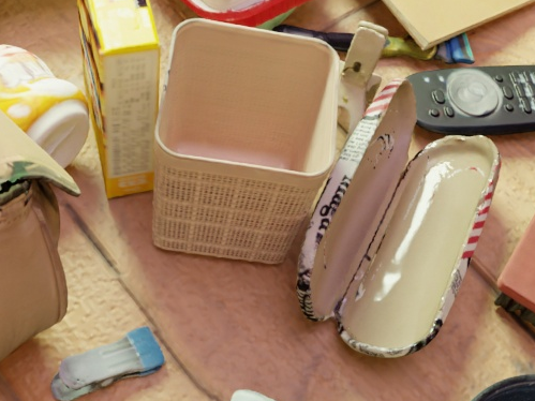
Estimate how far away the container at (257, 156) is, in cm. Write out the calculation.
Edge pixels: (245, 27), (246, 261)
True span across the line of sight: about 13.0 cm
Apparent span = sqrt((246 - 245)^2 + (261 - 27)^2) = 234 px
Focal length: about 980 px
Distance = focal length * true span / apparent span = 980 * 13.0 / 234 = 54.4 cm
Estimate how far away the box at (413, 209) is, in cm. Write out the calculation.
Edge pixels: (410, 81), (305, 314)
True span across the line of sight: about 14.6 cm
Apparent span = sqrt((410 - 305)^2 + (314 - 81)^2) = 256 px
Distance = focal length * true span / apparent span = 980 * 14.6 / 256 = 55.9 cm
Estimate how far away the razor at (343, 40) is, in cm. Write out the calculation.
Edge pixels: (275, 30), (469, 41)
True span across the line of sight: about 13.4 cm
Apparent span = sqrt((469 - 275)^2 + (41 - 30)^2) = 194 px
Distance = focal length * true span / apparent span = 980 * 13.4 / 194 = 67.7 cm
